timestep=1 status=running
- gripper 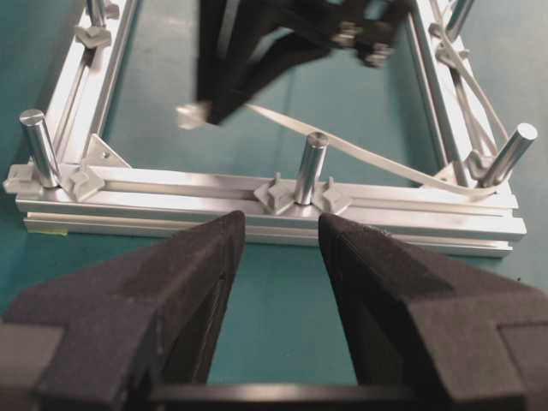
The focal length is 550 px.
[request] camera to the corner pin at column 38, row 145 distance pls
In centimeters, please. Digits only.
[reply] 28.6
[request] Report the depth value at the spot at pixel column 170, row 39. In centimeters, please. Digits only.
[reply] 44.5
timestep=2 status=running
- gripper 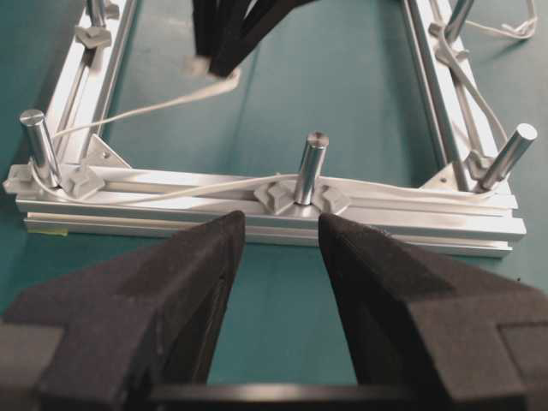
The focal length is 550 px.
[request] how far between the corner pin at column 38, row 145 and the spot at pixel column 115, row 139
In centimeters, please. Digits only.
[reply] 9.0
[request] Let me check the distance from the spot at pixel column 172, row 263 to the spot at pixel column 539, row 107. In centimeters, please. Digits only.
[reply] 43.6
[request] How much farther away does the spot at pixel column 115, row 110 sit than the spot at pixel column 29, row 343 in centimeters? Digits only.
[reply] 32.4
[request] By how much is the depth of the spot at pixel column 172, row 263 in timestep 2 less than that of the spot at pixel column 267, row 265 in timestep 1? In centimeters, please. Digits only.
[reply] 23.3
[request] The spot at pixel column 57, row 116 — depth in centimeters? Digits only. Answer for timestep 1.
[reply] 34.5
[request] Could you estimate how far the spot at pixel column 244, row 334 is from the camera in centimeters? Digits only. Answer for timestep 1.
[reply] 29.7
